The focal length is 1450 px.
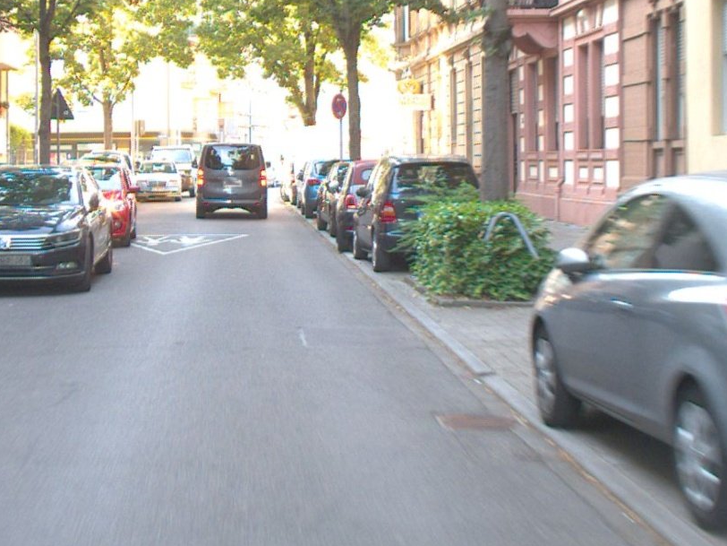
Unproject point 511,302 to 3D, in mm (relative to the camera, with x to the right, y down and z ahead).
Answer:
(1566, 294, 15596)

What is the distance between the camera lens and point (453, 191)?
60.3ft

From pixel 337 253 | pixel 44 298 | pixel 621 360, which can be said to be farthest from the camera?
pixel 337 253

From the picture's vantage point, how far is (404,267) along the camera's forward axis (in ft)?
70.7

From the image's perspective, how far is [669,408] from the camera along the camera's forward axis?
23.2 ft

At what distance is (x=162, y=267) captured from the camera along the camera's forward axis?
21480 mm

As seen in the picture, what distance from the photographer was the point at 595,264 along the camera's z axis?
325 inches

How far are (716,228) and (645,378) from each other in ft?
3.19

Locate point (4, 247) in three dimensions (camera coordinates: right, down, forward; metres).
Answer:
(-4.17, -0.28, 16.63)

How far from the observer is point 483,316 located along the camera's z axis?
1483 cm

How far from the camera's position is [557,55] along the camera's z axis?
98.7 feet

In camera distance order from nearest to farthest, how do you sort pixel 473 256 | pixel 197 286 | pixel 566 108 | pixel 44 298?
pixel 473 256
pixel 44 298
pixel 197 286
pixel 566 108

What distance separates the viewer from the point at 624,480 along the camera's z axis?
7505 millimetres

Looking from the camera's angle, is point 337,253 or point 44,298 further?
point 337,253

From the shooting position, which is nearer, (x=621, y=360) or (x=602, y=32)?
(x=621, y=360)

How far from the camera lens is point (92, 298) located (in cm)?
1706

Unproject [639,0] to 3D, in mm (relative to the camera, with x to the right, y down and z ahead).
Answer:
(4605, -4344, 24272)

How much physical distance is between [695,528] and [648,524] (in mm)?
207

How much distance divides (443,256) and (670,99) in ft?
24.2

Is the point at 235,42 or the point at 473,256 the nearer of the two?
the point at 473,256

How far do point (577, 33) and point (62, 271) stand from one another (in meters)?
14.2

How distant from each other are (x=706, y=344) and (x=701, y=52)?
15517 mm

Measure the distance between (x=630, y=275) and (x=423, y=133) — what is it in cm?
4512
